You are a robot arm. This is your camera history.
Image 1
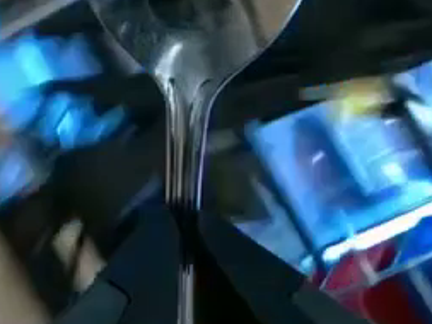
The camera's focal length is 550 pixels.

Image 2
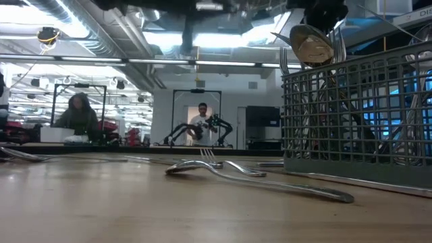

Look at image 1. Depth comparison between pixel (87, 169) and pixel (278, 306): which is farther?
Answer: pixel (87, 169)
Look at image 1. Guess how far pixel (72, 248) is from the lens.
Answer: around 61cm
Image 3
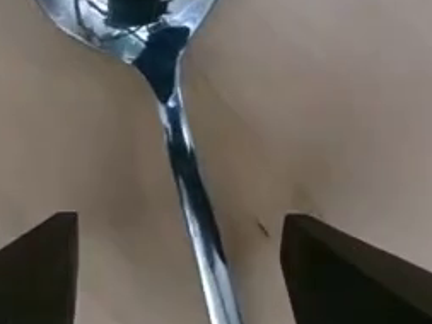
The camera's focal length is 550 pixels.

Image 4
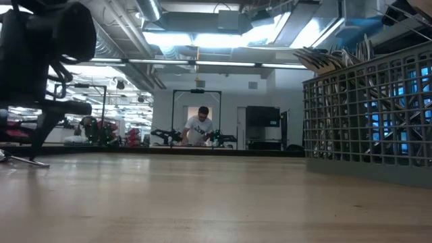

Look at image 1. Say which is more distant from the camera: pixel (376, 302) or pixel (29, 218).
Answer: pixel (376, 302)
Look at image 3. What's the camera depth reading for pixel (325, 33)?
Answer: around 11cm
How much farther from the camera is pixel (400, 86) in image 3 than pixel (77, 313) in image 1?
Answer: 6cm
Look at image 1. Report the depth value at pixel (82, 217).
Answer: around 55cm
